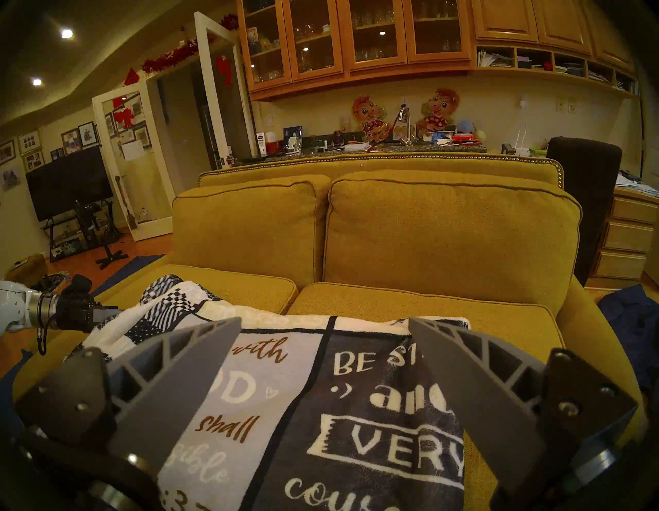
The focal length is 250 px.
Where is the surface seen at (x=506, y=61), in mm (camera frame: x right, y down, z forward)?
(1159, -1218, 1271)

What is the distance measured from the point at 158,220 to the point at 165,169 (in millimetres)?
708

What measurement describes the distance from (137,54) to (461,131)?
378.0 centimetres

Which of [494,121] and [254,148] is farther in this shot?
[254,148]

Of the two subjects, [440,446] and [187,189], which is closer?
[440,446]

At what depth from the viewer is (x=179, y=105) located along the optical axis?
314.0 centimetres

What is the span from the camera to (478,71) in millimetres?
1405

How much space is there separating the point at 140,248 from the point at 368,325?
11.850ft

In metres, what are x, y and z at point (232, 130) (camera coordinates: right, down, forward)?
(-0.818, -1.081, 2.115)

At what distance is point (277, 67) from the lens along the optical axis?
1.846 meters

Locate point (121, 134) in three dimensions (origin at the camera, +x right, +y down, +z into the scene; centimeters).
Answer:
(-273.3, -160.0, 289.6)

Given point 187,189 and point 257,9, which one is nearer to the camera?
point 257,9

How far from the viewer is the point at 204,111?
3250mm

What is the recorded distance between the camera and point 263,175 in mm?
954

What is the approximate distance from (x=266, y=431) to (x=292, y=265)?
19.62 inches

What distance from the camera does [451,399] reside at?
77 millimetres

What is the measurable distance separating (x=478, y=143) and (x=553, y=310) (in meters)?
1.205

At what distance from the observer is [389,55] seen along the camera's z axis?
154.4 cm

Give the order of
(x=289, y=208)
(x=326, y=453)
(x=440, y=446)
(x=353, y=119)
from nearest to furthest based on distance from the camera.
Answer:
1. (x=440, y=446)
2. (x=326, y=453)
3. (x=289, y=208)
4. (x=353, y=119)

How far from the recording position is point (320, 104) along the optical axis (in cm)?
209.7

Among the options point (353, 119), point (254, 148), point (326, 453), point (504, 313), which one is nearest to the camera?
point (326, 453)

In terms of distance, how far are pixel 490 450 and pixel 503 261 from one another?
22.18 inches

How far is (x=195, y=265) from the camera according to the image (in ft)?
2.818
